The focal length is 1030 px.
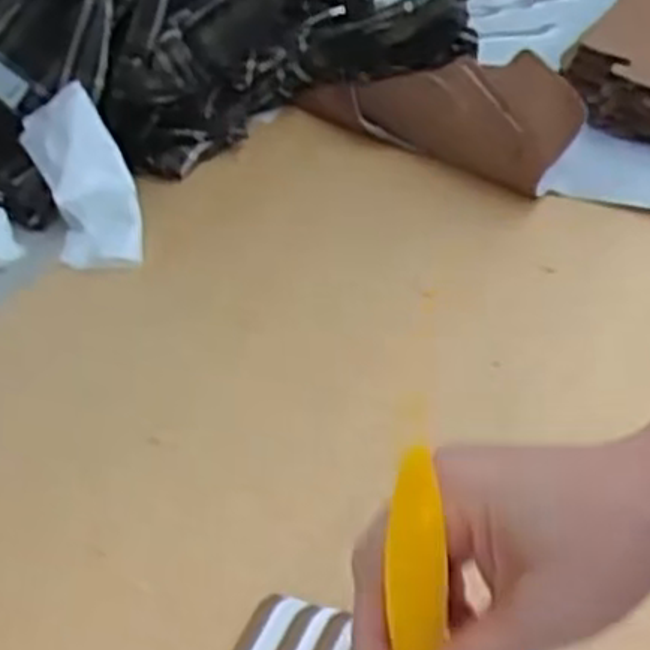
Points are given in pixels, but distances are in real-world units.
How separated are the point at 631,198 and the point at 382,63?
252 millimetres

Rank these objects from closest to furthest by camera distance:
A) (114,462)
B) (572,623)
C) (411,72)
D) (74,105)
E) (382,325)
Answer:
1. (572,623)
2. (114,462)
3. (382,325)
4. (74,105)
5. (411,72)

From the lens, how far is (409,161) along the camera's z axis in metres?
0.846

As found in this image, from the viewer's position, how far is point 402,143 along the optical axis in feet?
2.842

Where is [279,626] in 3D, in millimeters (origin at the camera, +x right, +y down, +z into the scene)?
(-23, 152, 519)

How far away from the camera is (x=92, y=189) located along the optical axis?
0.807 m

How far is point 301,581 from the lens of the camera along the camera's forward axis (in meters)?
0.542

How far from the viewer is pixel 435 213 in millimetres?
789

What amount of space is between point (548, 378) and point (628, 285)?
0.352 ft

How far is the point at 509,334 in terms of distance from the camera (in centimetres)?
68.6

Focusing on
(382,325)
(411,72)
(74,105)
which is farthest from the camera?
(411,72)

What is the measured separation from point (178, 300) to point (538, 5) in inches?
23.93

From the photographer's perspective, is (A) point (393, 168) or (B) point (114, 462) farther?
(A) point (393, 168)

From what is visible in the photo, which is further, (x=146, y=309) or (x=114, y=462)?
(x=146, y=309)

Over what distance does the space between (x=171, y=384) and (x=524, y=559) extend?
384 mm

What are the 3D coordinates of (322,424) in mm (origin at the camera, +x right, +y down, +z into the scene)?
(-1, 62, 639)

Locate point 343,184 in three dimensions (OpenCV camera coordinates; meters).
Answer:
(0.015, -0.114, 0.837)

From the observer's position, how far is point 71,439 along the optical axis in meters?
0.660

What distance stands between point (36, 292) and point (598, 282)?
1.368ft

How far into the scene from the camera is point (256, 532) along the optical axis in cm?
57.2

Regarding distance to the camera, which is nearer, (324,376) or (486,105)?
(324,376)

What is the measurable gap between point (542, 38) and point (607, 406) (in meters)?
0.523

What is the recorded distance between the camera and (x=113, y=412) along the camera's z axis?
0.664 meters
